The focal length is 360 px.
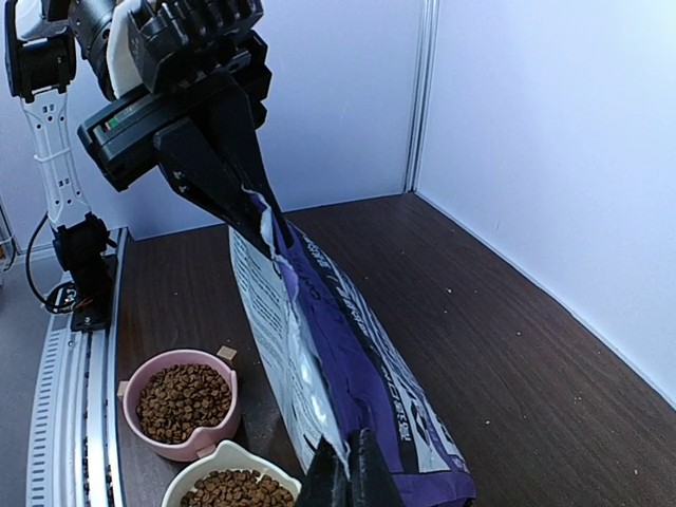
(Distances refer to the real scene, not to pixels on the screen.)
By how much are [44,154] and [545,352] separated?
0.76m

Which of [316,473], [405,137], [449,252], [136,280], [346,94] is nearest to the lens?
[316,473]

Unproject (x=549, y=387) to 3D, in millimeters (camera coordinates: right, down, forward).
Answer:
(283, 186, 411)

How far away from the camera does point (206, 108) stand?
0.15m

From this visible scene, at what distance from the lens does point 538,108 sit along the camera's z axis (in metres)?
0.55

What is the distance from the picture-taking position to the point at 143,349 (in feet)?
1.42

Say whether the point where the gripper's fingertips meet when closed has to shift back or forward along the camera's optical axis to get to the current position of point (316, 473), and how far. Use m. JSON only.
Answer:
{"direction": "back", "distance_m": 0.024}

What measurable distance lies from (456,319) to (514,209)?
287 millimetres

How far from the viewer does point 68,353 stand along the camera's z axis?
397 millimetres

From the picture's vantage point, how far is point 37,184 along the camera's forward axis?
543 mm

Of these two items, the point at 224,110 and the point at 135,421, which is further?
the point at 135,421

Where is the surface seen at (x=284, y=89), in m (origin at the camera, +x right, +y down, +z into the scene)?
(-0.123, -0.338, 0.693)

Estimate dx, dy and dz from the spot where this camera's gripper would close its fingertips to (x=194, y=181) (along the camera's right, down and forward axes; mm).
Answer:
(-68, -86, 57)

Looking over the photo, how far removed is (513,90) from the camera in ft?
1.94

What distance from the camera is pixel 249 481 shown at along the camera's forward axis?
277 mm

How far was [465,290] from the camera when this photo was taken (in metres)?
0.58

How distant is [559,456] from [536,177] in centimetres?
48.0

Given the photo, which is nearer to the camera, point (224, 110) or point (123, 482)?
point (224, 110)

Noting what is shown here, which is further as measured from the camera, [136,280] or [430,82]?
[430,82]

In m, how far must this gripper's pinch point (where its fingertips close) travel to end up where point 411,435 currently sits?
0.06

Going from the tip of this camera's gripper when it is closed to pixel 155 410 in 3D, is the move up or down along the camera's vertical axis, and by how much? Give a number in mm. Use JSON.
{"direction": "down", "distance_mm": 109}

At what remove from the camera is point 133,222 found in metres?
0.69

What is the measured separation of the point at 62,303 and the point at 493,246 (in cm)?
83.6

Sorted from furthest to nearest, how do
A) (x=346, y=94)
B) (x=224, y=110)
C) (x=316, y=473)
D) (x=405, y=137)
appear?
(x=405, y=137) > (x=346, y=94) > (x=224, y=110) > (x=316, y=473)

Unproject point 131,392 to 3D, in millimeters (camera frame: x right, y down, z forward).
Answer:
(-229, 153, 321)

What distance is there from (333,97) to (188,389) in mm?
655

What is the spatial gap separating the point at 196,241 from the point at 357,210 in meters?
0.36
